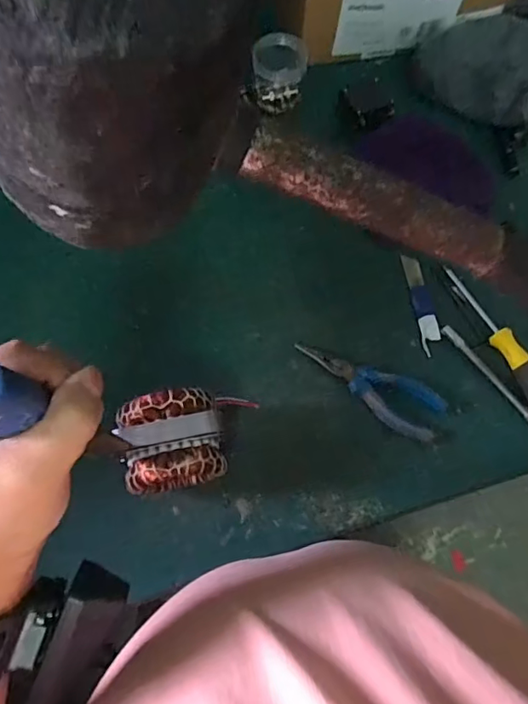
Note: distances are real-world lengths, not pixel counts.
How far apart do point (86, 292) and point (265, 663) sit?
398 mm

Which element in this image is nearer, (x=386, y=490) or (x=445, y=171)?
(x=386, y=490)

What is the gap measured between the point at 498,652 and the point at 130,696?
191 millimetres

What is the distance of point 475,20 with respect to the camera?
663 millimetres

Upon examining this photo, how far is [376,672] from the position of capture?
0.771ft

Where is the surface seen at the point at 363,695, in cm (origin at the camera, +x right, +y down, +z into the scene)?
(4.2, 14.6, 22.3)

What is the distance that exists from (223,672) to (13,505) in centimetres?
13.0

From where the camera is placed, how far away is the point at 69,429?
21.6 centimetres

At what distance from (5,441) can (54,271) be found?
366mm

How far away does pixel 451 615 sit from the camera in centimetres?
29.0

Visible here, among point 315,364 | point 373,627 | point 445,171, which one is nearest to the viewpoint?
point 373,627

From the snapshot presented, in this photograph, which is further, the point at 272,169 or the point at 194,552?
the point at 194,552

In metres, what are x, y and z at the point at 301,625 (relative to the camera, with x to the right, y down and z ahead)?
(0.020, 0.141, 0.269)

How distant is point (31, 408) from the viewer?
0.695ft

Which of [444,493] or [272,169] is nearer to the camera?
[272,169]

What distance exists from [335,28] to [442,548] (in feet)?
3.697

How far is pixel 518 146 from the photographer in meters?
0.619

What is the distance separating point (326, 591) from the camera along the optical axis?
29.9 cm

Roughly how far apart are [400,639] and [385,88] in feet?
1.953

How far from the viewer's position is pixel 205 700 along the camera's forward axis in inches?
9.54

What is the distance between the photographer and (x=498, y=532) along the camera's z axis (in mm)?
1286

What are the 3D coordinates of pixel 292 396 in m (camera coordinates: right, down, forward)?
(0.028, 0.044, 0.520)

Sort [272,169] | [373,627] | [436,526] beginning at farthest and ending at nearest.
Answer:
[436,526] → [373,627] → [272,169]
